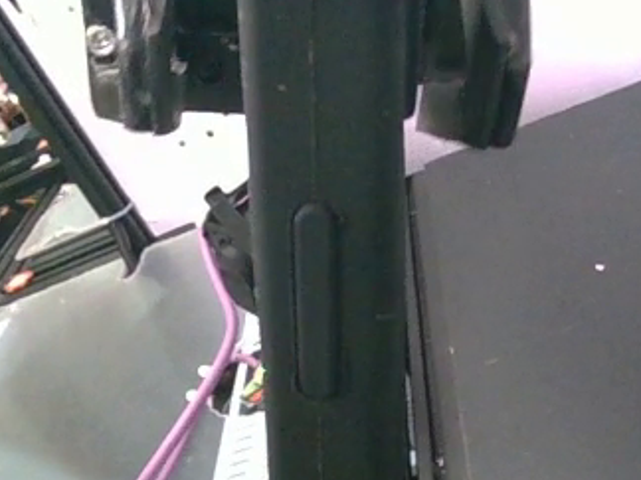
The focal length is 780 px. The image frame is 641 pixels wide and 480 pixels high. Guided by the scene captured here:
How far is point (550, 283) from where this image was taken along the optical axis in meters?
0.529

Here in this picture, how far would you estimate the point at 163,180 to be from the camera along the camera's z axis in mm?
849

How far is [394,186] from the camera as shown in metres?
0.065

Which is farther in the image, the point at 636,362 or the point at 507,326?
the point at 507,326

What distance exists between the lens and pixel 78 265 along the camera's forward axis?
93.7 centimetres

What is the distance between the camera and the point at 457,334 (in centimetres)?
52.7

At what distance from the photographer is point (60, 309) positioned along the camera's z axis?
2.796 ft

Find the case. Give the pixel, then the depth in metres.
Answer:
(321, 212), 0.064 metres

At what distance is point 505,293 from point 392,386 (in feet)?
1.598

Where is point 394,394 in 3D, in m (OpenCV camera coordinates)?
(0.007, 0.014, 0.071)

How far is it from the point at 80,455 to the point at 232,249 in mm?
252

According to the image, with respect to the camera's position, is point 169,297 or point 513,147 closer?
point 513,147

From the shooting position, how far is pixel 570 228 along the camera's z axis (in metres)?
0.572

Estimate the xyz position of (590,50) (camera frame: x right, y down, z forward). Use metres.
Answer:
(0.246, -0.172, 0.716)

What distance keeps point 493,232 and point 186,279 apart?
317mm

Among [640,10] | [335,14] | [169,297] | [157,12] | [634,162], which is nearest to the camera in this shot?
[335,14]

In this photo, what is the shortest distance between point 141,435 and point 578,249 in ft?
1.159

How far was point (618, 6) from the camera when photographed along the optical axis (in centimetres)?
69.4
